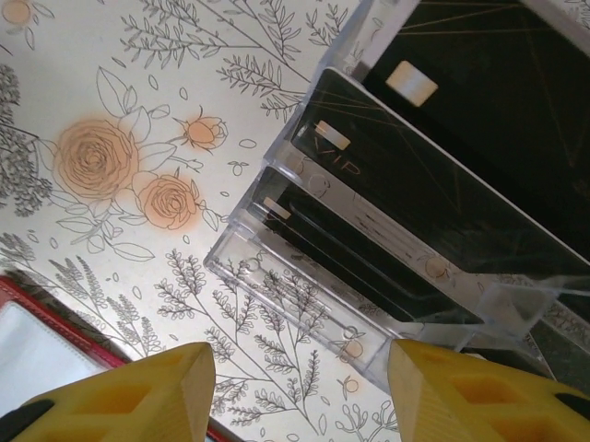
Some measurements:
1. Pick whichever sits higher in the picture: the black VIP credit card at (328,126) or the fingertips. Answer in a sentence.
The black VIP credit card at (328,126) is higher in the picture.
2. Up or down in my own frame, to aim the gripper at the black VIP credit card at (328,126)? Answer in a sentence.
In the gripper's frame, pointing straight at the black VIP credit card at (328,126) requires the gripper to move up.
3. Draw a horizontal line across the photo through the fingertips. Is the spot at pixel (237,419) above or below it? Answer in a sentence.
The spot at pixel (237,419) appears below the fingertips in the photo.
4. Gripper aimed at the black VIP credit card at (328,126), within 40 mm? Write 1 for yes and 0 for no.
0
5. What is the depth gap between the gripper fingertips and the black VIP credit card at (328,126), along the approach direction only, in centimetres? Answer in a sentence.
In the pointing direction, the distance still to close between the jaws and the black VIP credit card at (328,126) is 3.6 cm.
